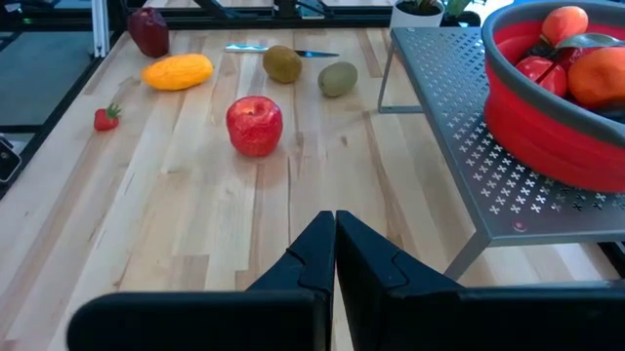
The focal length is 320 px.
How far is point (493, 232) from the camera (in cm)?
21.9
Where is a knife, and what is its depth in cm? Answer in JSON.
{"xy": [232, 48], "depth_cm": 64.4}
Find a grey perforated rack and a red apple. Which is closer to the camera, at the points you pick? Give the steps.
Grey perforated rack: pixel (528, 211), depth ≈ 23.1 cm
Red apple: pixel (255, 113), depth ≈ 40.8 cm
Comparison: 23.1 < 40.8
Closer: grey perforated rack
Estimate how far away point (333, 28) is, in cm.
70.8
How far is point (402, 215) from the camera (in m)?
0.388
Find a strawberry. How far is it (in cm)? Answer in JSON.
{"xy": [107, 116], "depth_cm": 47.7}
